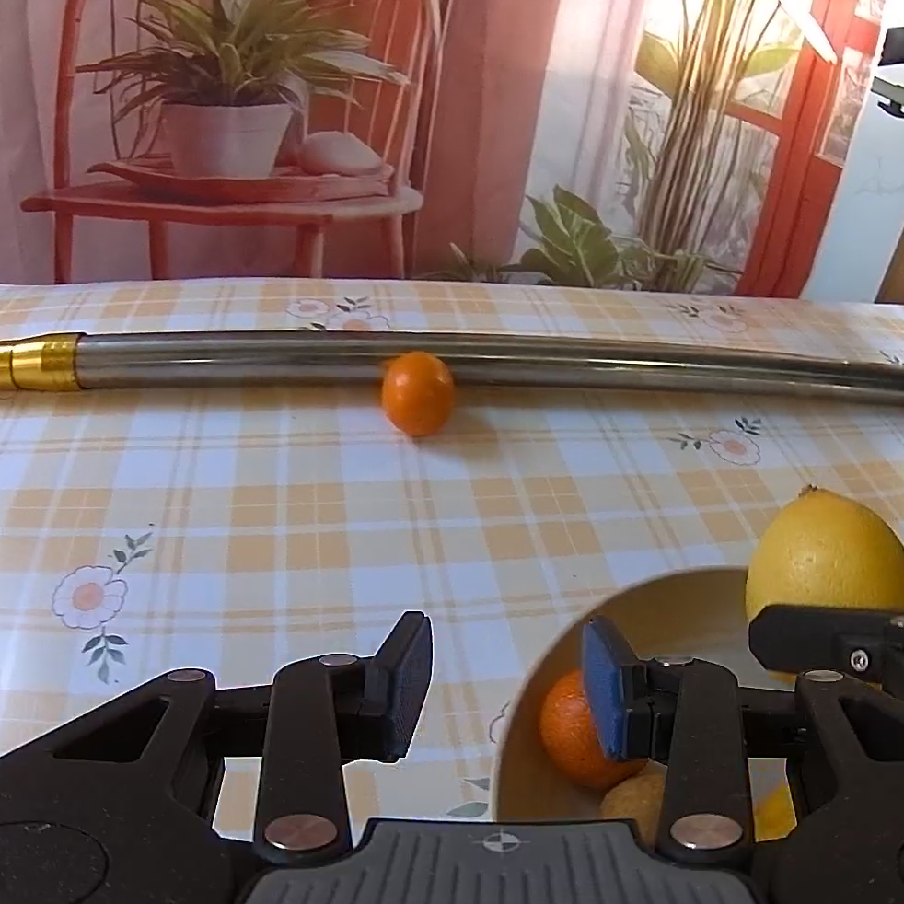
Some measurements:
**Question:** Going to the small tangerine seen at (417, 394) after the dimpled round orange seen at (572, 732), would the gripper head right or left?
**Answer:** left

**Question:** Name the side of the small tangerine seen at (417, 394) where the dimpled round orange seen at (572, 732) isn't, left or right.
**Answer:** left

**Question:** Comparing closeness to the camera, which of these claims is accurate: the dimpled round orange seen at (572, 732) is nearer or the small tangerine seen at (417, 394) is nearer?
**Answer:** the dimpled round orange is nearer

